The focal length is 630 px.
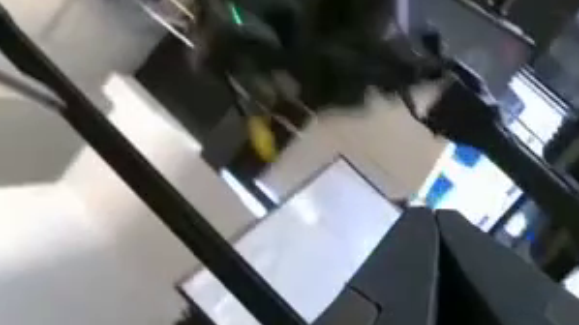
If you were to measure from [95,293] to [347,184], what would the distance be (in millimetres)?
1306

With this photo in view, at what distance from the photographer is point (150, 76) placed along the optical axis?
4.03 m

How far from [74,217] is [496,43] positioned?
111.37 inches

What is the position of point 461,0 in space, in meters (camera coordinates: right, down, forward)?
(0.371, -0.347, 1.298)

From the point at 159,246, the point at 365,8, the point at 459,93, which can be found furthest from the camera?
the point at 159,246

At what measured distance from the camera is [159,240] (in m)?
3.64

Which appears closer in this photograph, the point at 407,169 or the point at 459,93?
the point at 459,93

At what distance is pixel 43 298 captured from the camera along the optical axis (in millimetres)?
3027

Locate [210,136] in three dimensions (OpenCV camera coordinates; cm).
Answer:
(-44.6, -15.7, 375.5)

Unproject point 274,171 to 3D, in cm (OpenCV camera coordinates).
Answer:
(-7.4, 4.6, 362.8)

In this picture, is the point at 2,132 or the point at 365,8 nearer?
the point at 365,8

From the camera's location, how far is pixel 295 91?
19.29 inches

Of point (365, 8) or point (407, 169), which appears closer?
point (365, 8)

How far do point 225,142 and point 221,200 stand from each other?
1.157ft

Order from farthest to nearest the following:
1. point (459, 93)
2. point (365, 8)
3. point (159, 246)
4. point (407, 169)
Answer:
point (159, 246)
point (407, 169)
point (459, 93)
point (365, 8)

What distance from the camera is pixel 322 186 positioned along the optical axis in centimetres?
312.8

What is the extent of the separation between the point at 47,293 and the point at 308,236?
1.21 m

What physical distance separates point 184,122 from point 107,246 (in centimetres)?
89.5

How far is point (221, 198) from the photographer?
3.58 meters

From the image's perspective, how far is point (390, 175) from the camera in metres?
3.35

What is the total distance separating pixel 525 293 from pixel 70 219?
12.041 ft

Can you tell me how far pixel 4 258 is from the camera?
10.342ft

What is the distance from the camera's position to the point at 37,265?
3.17m
